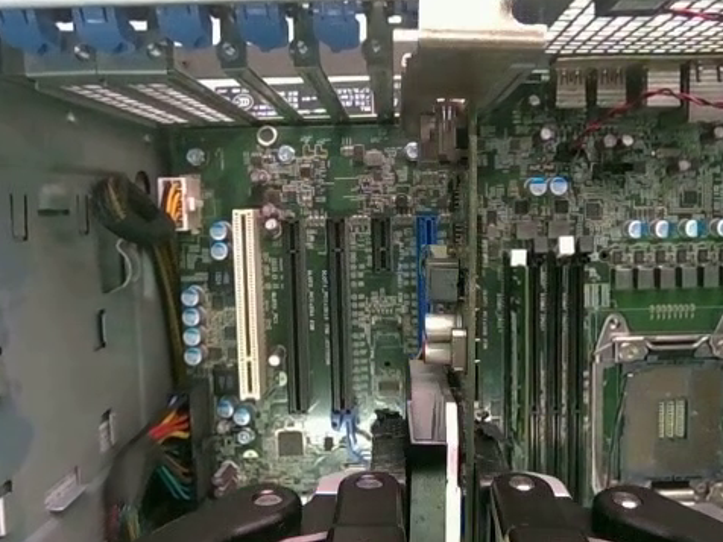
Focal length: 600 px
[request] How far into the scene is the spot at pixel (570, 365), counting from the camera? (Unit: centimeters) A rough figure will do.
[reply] It's roughly 28 cm from the lens.
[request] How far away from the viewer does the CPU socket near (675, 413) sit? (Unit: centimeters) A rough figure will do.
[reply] 28 cm from the camera.
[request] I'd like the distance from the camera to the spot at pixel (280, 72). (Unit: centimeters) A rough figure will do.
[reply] Maybe 18 cm.
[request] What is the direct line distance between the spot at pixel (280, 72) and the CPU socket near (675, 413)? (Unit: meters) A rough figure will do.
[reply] It comes to 0.24 m.
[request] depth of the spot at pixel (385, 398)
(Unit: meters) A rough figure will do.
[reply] Around 0.28 m.
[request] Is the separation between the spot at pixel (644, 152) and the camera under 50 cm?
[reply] Yes
